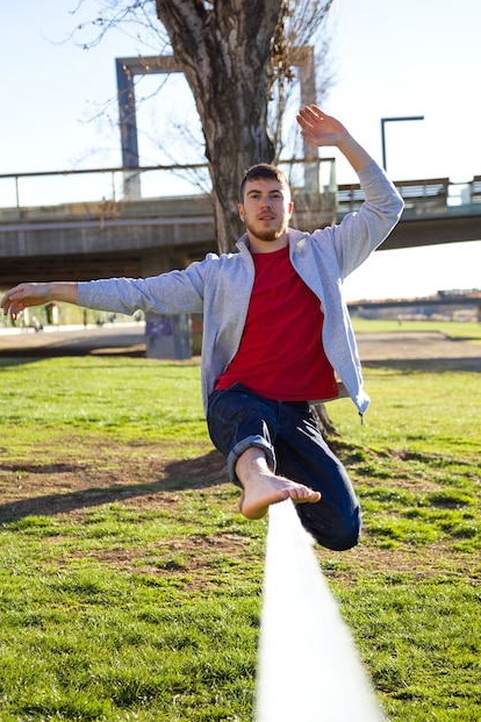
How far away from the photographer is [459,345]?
49007mm

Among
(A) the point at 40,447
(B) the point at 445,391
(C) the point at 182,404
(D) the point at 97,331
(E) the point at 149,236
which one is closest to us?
(A) the point at 40,447

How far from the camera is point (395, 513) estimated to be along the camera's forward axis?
9188mm

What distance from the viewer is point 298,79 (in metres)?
21.1

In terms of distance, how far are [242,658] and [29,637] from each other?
1.25 meters

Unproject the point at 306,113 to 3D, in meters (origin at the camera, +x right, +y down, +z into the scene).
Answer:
(0.38, -1.43, 5.64)

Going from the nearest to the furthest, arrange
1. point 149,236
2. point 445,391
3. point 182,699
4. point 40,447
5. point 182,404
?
point 182,699, point 40,447, point 182,404, point 445,391, point 149,236

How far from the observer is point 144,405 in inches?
725

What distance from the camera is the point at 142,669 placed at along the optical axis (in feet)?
16.8

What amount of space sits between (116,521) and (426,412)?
1087 cm

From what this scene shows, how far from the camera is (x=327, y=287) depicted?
5497 mm

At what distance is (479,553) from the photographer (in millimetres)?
7696

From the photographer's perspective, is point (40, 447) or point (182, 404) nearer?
point (40, 447)

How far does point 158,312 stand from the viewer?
5.66 m

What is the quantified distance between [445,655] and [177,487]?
17.5 feet

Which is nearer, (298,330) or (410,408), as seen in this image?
(298,330)

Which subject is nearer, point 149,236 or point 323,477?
point 323,477

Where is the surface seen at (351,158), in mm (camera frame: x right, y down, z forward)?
(626, -1140, 5513)

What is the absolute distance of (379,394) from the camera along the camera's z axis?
22783mm

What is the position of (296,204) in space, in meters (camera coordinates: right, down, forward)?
(1.71, -4.76, 29.66)

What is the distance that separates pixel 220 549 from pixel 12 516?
229 centimetres

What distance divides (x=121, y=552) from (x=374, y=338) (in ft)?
166

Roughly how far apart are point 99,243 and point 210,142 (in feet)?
74.7
